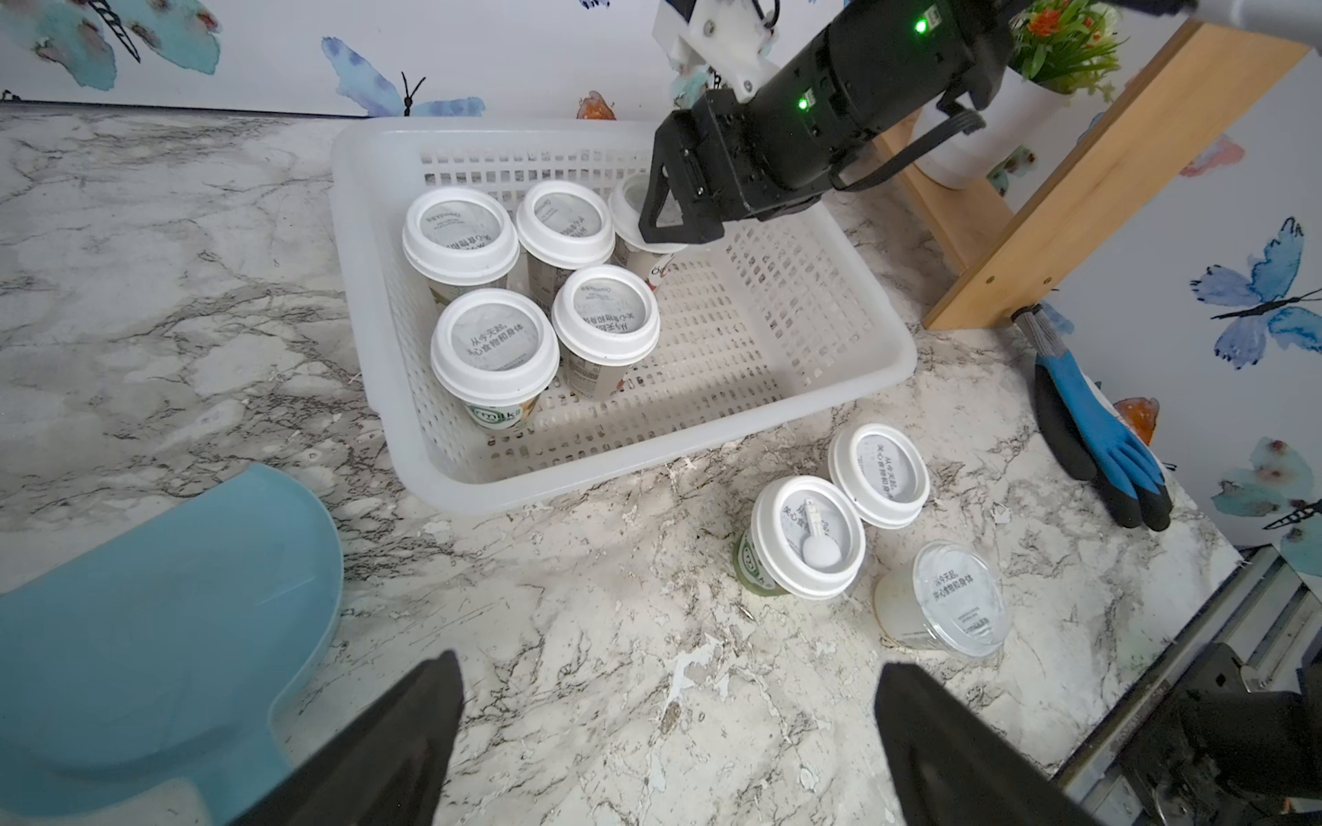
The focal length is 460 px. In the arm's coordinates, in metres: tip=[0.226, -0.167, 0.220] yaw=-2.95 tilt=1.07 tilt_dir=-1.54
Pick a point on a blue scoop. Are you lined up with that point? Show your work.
Blue scoop: at (158, 643)
Where the gripper would land, going straight down: (565, 721)
Gap right in the picture ≈ -0.202 m
Gap up in the picture ≈ 0.029 m
Picture right, in the arm's axes = (cos(yaw), sin(yaw)) = (cos(-2.95), sin(-2.95)) = (-0.982, -0.190)
Picture up, in the arm's axes = (-sin(yaw), cos(yaw)) = (0.190, -0.982)
Move = gap right × picture right + gap up × picture up = -0.202 × (-0.982, -0.190) + 0.029 × (0.190, -0.982) = (0.204, 0.010) m
Target = tip + move = (0.226, -0.167) + (0.204, 0.010) = (0.430, -0.157) m
Length of the move = √(0.204² + 0.010²) = 0.204 m
Lined up (within 0.02 m)? 0.204 ≥ 0.02, so no
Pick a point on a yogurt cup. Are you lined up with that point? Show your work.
Yogurt cup: at (493, 339)
Where the gripper would land, going straight down: (565, 721)
Gap right in the picture ≈ -0.070 m
Gap up in the picture ≈ 0.169 m
Picture right, in the arm's axes = (cos(yaw), sin(yaw)) = (cos(-2.95), sin(-2.95)) = (-0.982, -0.190)
Picture up, in the arm's axes = (-sin(yaw), cos(yaw)) = (0.190, -0.982)
Move = gap right × picture right + gap up × picture up = -0.070 × (-0.982, -0.190) + 0.169 × (0.190, -0.982) = (0.101, -0.153) m
Target = tip + move = (0.226, -0.167) + (0.101, -0.153) = (0.327, -0.320) m
Length of the move = √(0.101² + (-0.153)²) = 0.183 m
Lined up (within 0.02 m)? 0.183 ≥ 0.02, so no
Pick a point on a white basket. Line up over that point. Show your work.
White basket: at (787, 336)
Where the gripper would land, going straight down: (565, 721)
Gap right in the picture ≈ 0.157 m
Gap up in the picture ≈ 0.271 m
Picture right, in the arm's axes = (cos(yaw), sin(yaw)) = (cos(-2.95), sin(-2.95)) = (-0.982, -0.190)
Picture up, in the arm's axes = (-sin(yaw), cos(yaw)) = (0.190, -0.982)
Move = gap right × picture right + gap up × picture up = 0.157 × (-0.982, -0.190) + 0.271 × (0.190, -0.982) = (-0.103, -0.296) m
Target = tip + move = (0.226, -0.167) + (-0.103, -0.296) = (0.123, -0.463) m
Length of the move = √((-0.103)² + (-0.296)²) = 0.313 m
Lined up before moving (within 0.02 m)? 0.313 ≥ 0.02, so no
